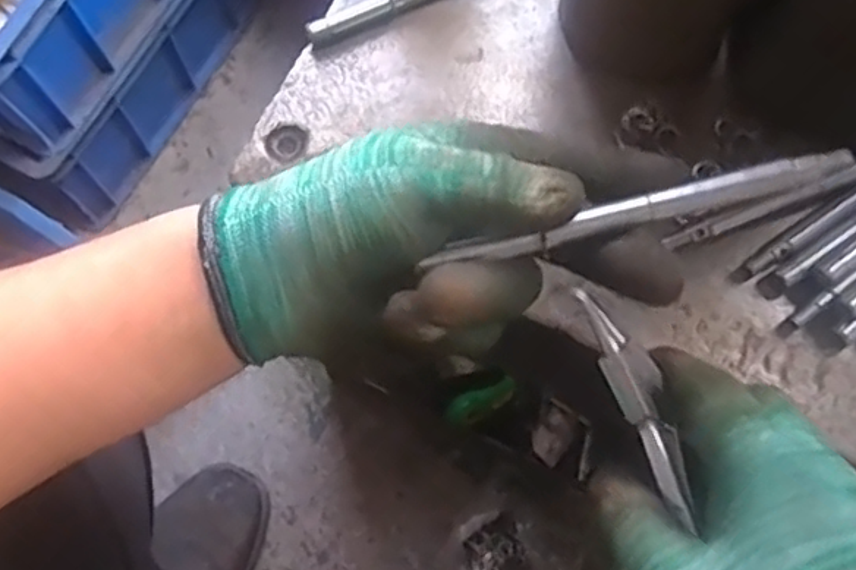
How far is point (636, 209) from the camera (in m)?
0.296
